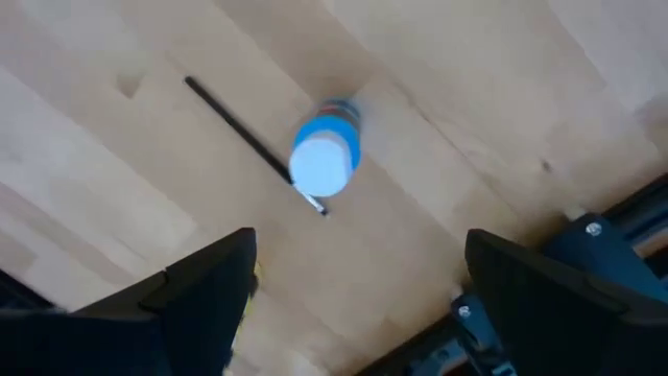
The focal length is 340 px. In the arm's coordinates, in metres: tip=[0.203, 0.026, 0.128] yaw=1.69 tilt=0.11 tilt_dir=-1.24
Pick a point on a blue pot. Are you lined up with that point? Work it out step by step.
Blue pot: pixel (325, 155)
Where the gripper would land: (370, 136)
Gap right in the picture ~ -0.019 m
Gap up in the picture ~ 0.015 m (as if seen from straight overhead; perspective puts the point's pixel below the landing spot)
Picture right, in the arm's axes = (cos(yaw), sin(yaw)) = (cos(1.69), sin(1.69)) = (-0.119, 0.993)
Picture up, in the arm's axes = (-sin(yaw), cos(yaw)) = (-0.993, -0.119)
Move = gap right * picture right + gap up * picture up = -0.019 * (-0.119, 0.993) + 0.015 * (-0.993, -0.119) = (-0.013, -0.021) m
Target = tip + move = (0.203, 0.026) + (-0.013, -0.021) = (0.190, 0.005) m
Length of the move = sqrt((-0.013)**2 + (-0.021)**2) = 0.025 m
Lined up (within 0.02 m)? 0.025 >= 0.02, so no
